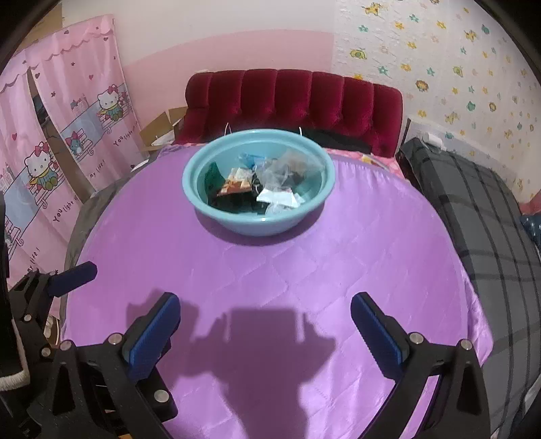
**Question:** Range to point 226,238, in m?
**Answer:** Its depth is about 0.375 meters.

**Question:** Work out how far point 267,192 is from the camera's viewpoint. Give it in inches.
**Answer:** Looks like 13.9 inches.

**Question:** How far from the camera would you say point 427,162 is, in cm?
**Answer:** Roughly 86.7 centimeters.

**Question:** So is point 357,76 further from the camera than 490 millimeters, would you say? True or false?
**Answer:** True

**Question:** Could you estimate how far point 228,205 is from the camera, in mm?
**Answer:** The camera is 378 millimeters from point 228,205.

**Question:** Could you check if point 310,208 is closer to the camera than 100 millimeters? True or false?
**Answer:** False

